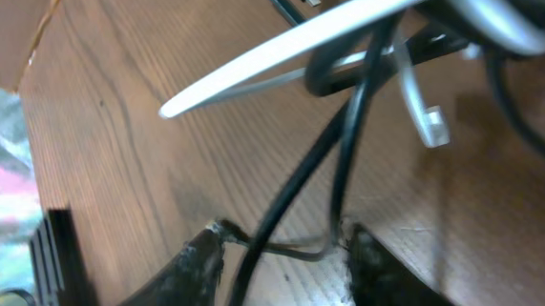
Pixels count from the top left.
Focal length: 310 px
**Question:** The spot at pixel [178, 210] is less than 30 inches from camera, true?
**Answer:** Yep

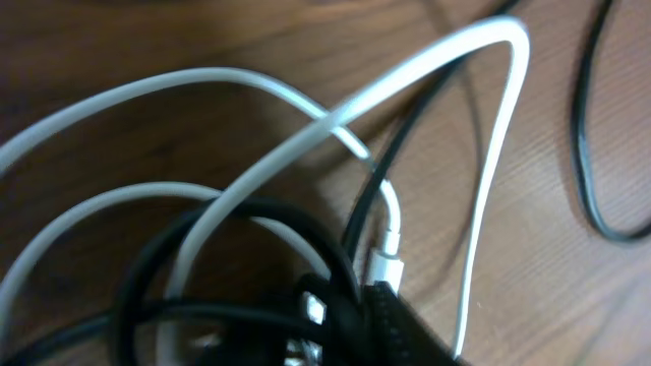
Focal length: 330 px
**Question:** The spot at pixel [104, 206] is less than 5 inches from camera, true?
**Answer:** Yep

